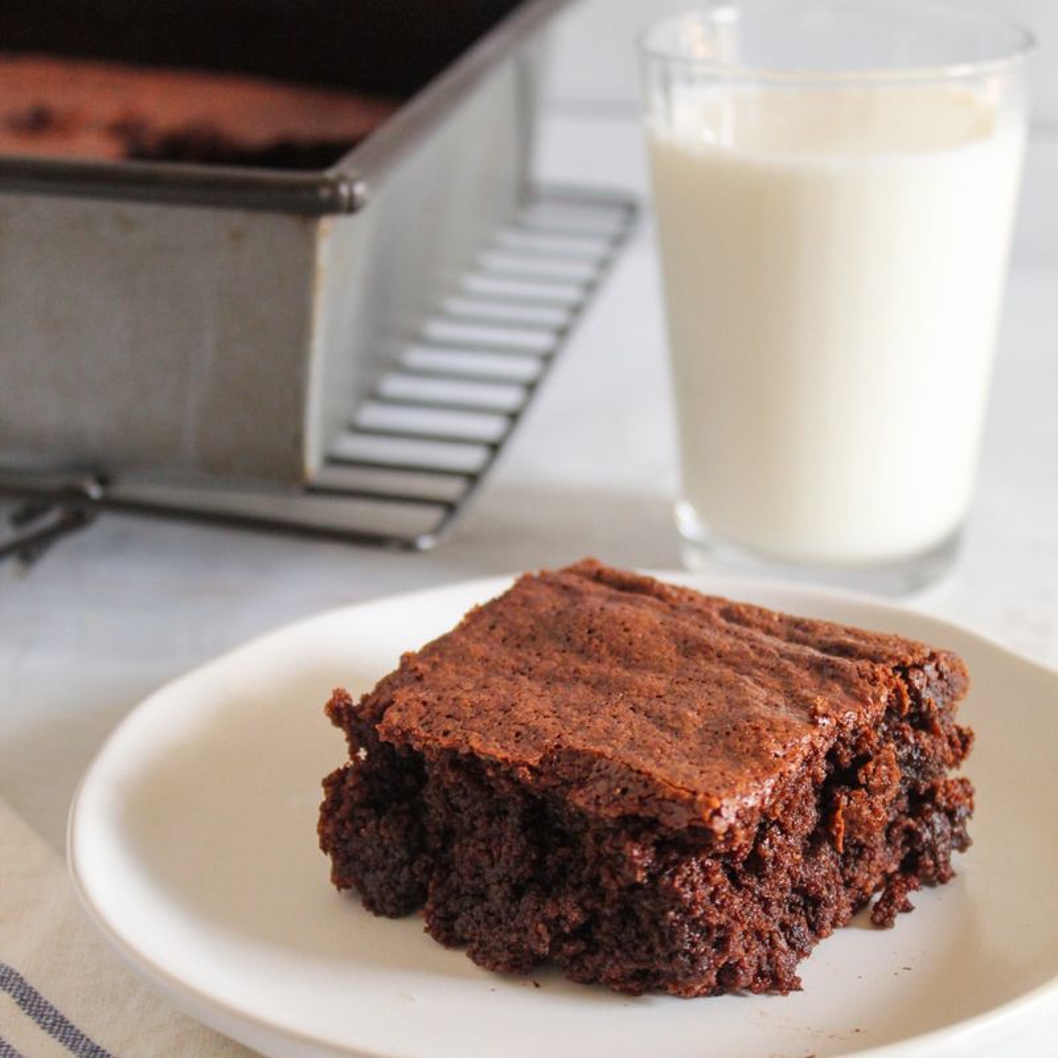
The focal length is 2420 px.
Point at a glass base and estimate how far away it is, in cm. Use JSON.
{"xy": [816, 574], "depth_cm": 45.5}
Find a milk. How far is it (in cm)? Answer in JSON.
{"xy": [832, 308], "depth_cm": 42.8}
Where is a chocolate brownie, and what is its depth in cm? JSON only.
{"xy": [647, 783], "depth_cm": 32.3}
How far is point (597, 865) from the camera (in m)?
0.333
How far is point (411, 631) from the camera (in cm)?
40.5
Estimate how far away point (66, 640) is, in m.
0.443
